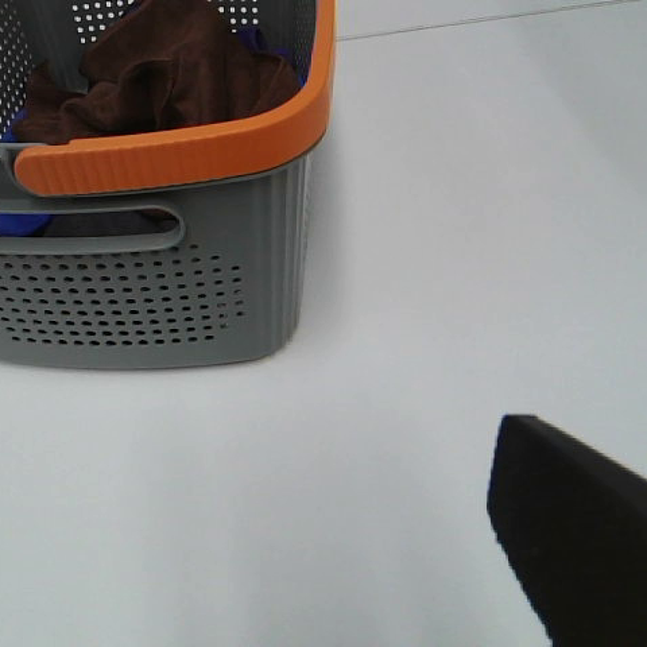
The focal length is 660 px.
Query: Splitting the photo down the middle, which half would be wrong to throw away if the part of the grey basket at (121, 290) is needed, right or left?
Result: Left
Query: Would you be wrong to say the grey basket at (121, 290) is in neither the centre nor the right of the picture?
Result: No
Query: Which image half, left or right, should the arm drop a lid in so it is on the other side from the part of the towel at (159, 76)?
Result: Right
